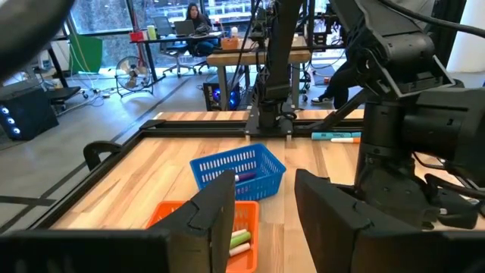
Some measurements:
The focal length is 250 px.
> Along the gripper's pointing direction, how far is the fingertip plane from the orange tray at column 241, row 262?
The orange tray at column 241, row 262 is 162 mm ahead.
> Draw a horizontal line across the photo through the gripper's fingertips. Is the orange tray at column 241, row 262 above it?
No.
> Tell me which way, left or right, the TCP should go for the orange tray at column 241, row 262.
Pretty sure it's left.
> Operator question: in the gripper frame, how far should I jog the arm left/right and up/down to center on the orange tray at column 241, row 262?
Shift 15 mm left and 219 mm down.
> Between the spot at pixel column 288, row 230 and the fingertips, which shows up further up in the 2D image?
The fingertips are further up in the 2D image.
